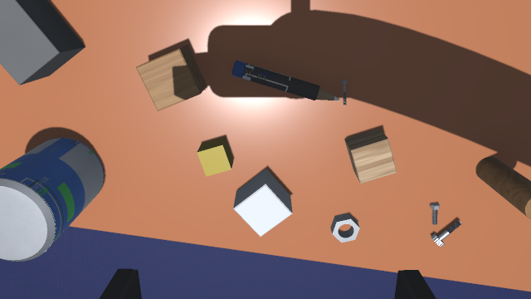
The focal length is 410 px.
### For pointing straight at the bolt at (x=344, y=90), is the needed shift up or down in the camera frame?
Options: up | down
up

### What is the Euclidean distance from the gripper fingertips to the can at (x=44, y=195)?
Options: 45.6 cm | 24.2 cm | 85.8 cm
24.2 cm

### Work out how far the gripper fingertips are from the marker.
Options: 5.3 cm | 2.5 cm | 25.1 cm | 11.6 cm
25.1 cm

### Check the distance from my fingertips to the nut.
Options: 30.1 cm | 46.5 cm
30.1 cm

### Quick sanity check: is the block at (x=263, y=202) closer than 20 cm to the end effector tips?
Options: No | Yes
No

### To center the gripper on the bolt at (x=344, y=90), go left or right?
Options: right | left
right

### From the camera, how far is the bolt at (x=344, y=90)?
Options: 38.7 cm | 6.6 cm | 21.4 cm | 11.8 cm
38.7 cm

